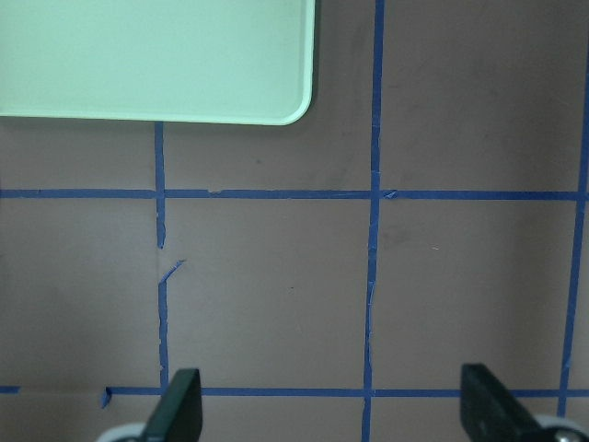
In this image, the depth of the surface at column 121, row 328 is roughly 50.7 cm.
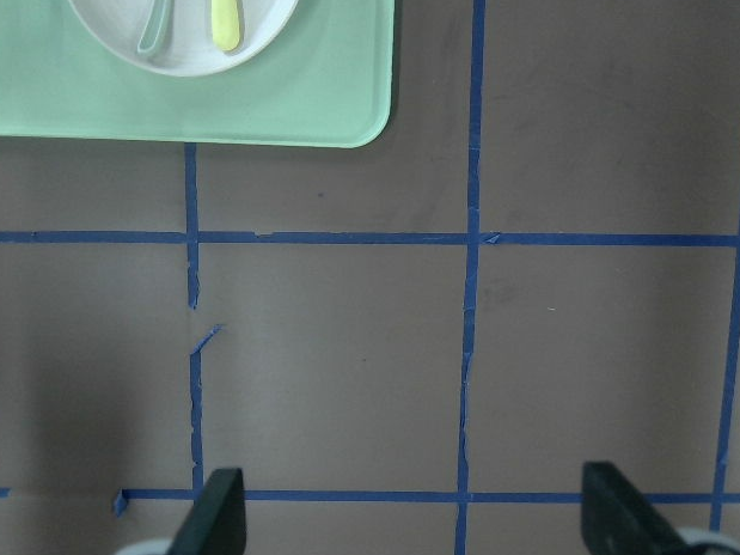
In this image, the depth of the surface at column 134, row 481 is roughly 51.3 cm.
